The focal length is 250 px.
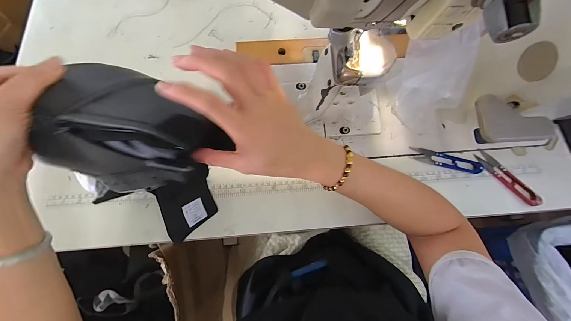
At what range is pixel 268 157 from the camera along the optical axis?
0.766 ft

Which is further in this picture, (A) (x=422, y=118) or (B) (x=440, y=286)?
(A) (x=422, y=118)

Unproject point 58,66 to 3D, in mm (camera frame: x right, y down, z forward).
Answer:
(-200, -83, 220)

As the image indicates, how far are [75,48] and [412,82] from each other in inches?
23.72

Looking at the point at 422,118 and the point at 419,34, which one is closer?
the point at 419,34

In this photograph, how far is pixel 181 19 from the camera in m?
0.499

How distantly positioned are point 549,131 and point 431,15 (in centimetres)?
36.0

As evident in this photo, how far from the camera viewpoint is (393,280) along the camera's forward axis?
0.503 metres

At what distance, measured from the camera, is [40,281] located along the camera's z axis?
0.248 m

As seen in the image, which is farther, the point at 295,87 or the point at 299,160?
the point at 295,87

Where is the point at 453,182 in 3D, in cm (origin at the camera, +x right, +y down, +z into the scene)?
(28.0, 3.6, 41.6)

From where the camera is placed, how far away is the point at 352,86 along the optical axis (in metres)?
0.284

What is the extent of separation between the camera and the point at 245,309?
478mm

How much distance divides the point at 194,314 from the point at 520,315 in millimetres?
603

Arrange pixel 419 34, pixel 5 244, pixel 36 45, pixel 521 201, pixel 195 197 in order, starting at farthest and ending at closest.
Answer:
pixel 36 45 > pixel 521 201 > pixel 195 197 > pixel 5 244 > pixel 419 34

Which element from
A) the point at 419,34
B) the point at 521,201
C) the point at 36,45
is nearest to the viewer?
the point at 419,34

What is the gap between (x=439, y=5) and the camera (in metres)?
0.157

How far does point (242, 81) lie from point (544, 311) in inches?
25.79

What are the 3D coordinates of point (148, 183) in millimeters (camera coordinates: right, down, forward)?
(-143, 25, 261)

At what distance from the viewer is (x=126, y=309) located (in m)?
0.864

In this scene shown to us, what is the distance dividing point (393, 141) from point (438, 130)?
0.282ft

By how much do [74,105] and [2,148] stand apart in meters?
0.060

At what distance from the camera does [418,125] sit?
433 mm
